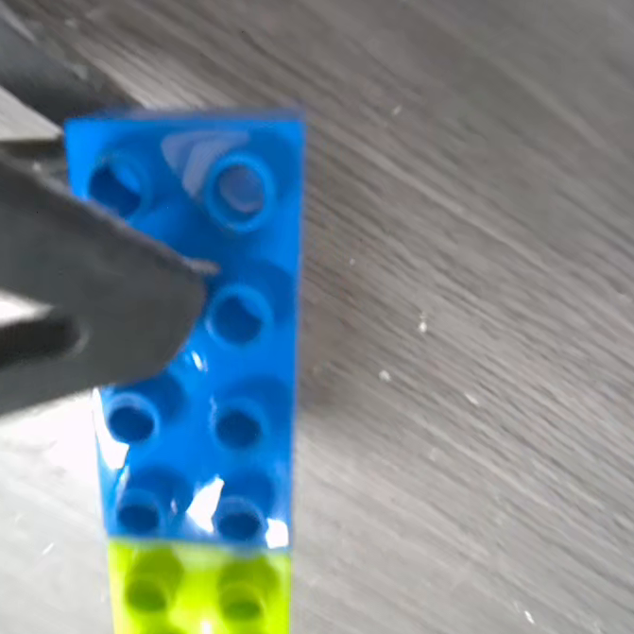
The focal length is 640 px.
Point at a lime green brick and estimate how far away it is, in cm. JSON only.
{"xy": [197, 595], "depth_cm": 10.6}
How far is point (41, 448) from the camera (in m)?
0.17
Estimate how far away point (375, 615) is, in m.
0.18
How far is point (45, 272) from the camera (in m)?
0.07
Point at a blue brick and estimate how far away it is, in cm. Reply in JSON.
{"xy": [229, 493], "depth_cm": 9.8}
